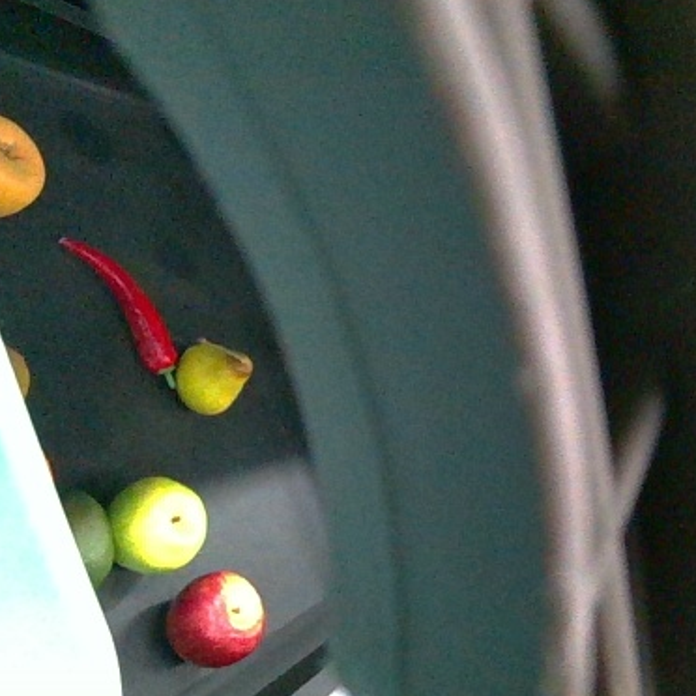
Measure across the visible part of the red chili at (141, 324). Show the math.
Real size ≈ 14.1 cm
Edges: (85, 243), (173, 370)
Size in the image = √((173 − 85)² + (370 − 243)²) = 155 px
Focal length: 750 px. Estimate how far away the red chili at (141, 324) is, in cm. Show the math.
Depth = focal length × real size ÷ size in the image = 750 × 14.1 ÷ 155 = 68.2 cm
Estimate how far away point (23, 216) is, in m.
0.657
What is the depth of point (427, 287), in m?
0.061
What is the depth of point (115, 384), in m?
0.684
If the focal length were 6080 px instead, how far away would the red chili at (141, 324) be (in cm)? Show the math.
Depth = focal length × real size ÷ size in the image = 6080 × 14.1 ÷ 155 = 553.1 cm
